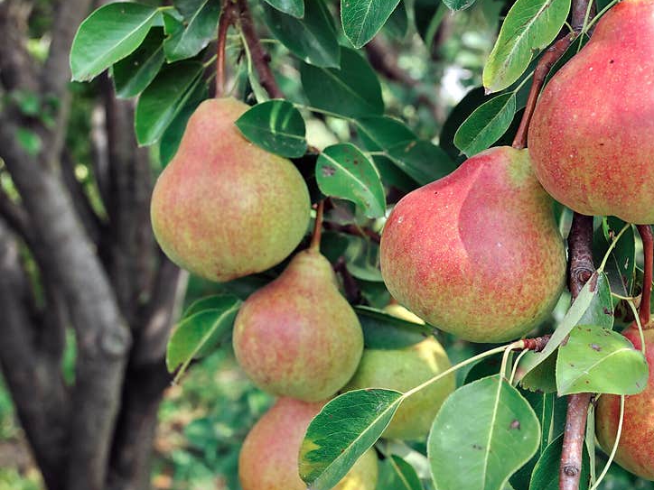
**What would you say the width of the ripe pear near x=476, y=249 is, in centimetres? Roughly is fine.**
That'd be about 8 cm.

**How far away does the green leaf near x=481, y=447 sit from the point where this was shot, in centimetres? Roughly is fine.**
Looks like 50 cm.

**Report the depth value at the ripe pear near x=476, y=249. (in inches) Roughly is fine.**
Roughly 21 in from the viewpoint.

